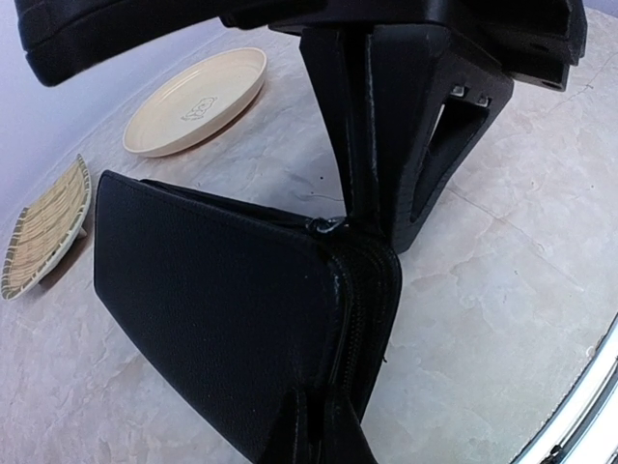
How far back from the lens is the spot at pixel x=87, y=200 in m? 0.290 meters
Camera-to-spot at pixel x=185, y=366 range in m? 0.133 meters
Work out which of the spot at pixel x=166, y=176 and the spot at pixel x=325, y=56 is closer to the camera. the spot at pixel x=325, y=56
I need to know which of the spot at pixel x=215, y=152 and the spot at pixel x=139, y=375 is farther from the camera. the spot at pixel x=215, y=152
From this vantage point, how far off is the spot at pixel x=416, y=257 in m? 0.184 meters
